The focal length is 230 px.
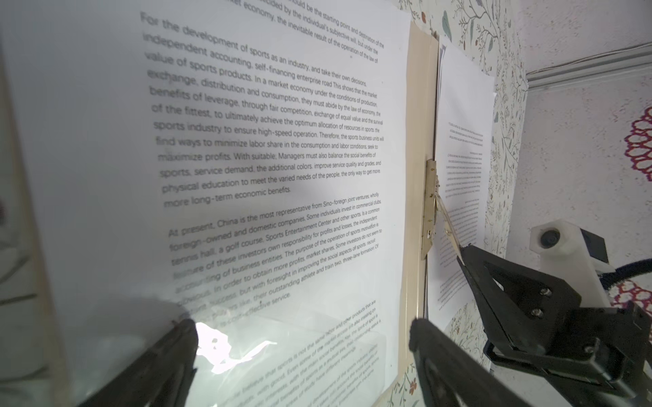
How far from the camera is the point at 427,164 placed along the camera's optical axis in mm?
230

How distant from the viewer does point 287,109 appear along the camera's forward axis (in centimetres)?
12.0

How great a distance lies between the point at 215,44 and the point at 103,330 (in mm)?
110

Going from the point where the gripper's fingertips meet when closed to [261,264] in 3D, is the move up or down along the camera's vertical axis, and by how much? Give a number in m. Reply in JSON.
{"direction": "up", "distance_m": 0.020}

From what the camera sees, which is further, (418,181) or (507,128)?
(507,128)

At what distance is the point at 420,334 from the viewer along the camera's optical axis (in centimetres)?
8.9

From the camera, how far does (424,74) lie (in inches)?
8.40

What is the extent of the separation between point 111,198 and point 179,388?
6.8cm

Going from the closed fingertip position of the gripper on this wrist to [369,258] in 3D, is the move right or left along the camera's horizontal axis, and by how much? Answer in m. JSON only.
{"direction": "right", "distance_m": 0.050}

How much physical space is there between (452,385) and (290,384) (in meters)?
0.098

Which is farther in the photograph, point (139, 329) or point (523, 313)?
point (523, 313)

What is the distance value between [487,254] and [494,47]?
0.350 m

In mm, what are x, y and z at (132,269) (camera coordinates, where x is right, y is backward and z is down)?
(-64, -83, 23)

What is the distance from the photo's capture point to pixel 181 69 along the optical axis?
0.288ft

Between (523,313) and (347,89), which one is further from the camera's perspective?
(523,313)

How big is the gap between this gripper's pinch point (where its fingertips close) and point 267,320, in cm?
3.6

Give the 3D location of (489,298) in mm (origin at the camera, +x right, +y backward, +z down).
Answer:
(157, -195, 78)

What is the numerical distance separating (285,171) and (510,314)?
21.3cm

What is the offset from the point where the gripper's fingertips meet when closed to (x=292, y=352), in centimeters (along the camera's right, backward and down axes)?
(-0.8, -4.2, 3.4)

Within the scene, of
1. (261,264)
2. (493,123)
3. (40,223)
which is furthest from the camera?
(493,123)

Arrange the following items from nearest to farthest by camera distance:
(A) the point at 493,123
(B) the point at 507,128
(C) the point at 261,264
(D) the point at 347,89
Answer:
1. (C) the point at 261,264
2. (D) the point at 347,89
3. (A) the point at 493,123
4. (B) the point at 507,128

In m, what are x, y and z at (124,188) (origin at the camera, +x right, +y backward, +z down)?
(-0.064, -0.080, -0.004)

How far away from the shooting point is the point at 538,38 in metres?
0.531

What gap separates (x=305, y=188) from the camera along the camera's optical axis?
0.132 m

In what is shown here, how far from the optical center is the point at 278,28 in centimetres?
11.3

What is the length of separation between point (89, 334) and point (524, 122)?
0.927 metres

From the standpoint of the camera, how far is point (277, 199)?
0.121m
